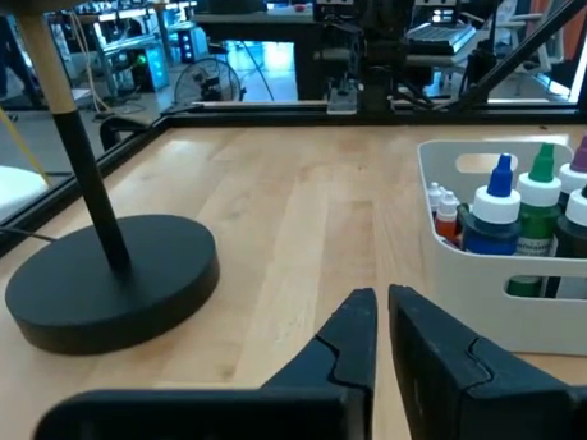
(1) How much more remote from the camera is the spot at pixel (159, 196) than the food coloring bottles located at (541, 220), in cm?
Solution: 27.8 centimeters
(2) How much more remote from the camera is the spot at pixel (251, 74) than the spot at pixel (351, 370), in cm?
Solution: 354.5 centimeters
(3) How much more remote from the camera is the spot at pixel (335, 92) than the spot at pixel (56, 219), in cm?
Solution: 30.9 centimeters
